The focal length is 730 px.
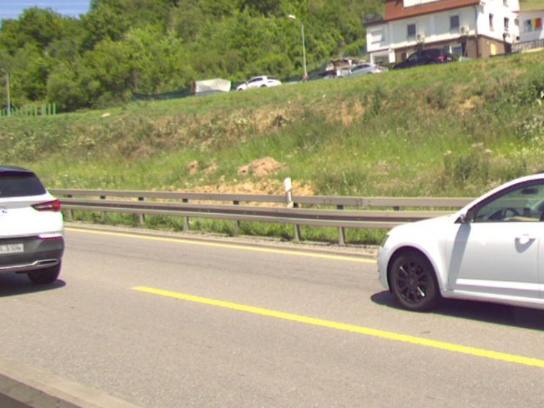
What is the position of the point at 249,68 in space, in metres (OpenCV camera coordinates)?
(-2.25, -14.38, 80.45)

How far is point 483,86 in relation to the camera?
37.2 m

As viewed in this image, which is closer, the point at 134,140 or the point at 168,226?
the point at 168,226

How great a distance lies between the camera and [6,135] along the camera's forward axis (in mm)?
67966

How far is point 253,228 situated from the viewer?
16.2 meters

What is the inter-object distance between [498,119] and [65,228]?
86.8 feet

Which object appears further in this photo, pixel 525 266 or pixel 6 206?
pixel 6 206

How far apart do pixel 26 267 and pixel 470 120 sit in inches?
1053

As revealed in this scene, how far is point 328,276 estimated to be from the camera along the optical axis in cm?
1034

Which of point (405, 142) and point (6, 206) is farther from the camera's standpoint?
point (405, 142)

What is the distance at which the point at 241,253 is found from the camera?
44.4 ft

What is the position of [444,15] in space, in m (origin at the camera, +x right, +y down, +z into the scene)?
(15.48, -16.54, 64.12)

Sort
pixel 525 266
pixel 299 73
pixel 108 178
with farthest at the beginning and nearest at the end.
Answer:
pixel 299 73 → pixel 108 178 → pixel 525 266

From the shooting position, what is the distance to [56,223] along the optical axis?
27.4ft

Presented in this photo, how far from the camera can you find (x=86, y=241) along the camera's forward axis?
8557 mm

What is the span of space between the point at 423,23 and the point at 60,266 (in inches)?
2431

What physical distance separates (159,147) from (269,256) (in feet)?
131

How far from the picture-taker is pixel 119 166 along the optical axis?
168 ft

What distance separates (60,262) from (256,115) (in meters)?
41.1

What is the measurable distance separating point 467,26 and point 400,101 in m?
27.2

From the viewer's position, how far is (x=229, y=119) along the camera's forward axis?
5022cm

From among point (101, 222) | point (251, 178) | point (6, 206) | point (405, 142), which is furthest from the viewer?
point (405, 142)

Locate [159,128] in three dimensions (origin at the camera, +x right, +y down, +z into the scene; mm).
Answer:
(-7731, -5243, 53742)
